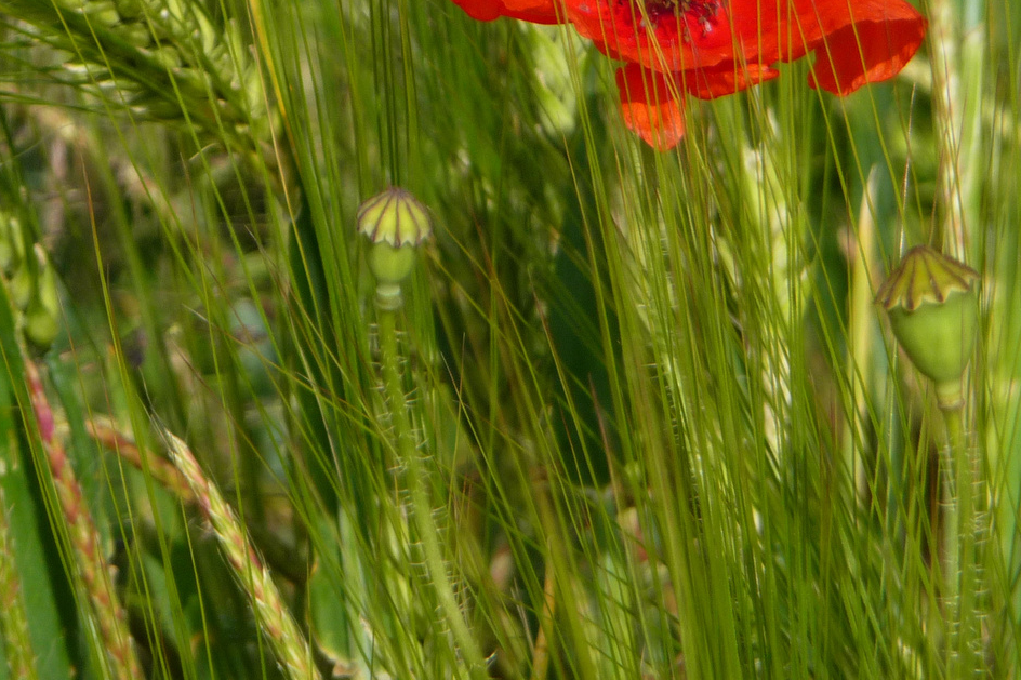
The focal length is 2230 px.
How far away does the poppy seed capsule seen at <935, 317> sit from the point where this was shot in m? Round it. 0.22
